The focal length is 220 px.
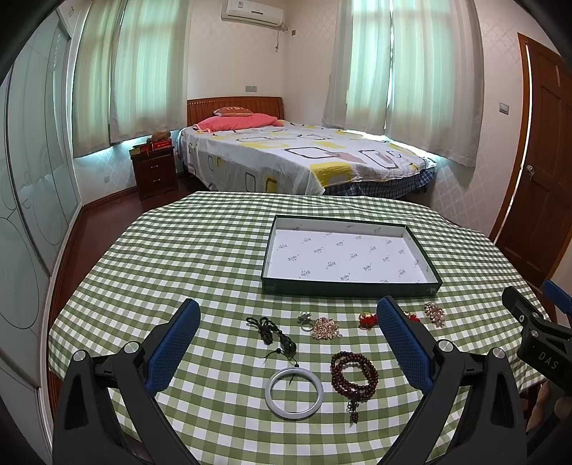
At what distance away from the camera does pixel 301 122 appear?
2595 mm

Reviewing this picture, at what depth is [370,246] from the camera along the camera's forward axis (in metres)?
0.48

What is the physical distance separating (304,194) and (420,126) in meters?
1.44

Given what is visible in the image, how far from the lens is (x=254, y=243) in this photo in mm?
477

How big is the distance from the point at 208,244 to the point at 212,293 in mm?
147

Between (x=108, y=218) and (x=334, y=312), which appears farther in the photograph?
(x=108, y=218)

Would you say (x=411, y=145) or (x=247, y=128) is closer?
(x=411, y=145)

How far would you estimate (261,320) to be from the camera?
30.6 cm

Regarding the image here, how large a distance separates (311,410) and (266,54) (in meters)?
3.40

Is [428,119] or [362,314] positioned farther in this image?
[428,119]

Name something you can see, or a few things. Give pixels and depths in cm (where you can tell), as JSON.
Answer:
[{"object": "shallow dark green box", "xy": [349, 287], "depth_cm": 33.7}, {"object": "brown bead bracelet", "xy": [354, 376]}, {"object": "white bangle", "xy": [294, 393]}, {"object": "ring", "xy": [305, 319]}, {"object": "dark cord pendant", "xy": [288, 346]}, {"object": "bed", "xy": [304, 157], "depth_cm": 87.7}]

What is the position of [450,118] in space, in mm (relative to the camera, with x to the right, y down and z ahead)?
(1290, -963, 1197)

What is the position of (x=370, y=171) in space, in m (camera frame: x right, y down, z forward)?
(0.390, -0.327, 0.969)

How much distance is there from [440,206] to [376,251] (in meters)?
1.67

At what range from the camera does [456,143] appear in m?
1.24

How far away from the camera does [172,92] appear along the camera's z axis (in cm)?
172.6

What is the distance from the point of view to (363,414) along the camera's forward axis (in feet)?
0.62

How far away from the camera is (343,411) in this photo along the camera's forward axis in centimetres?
19.4
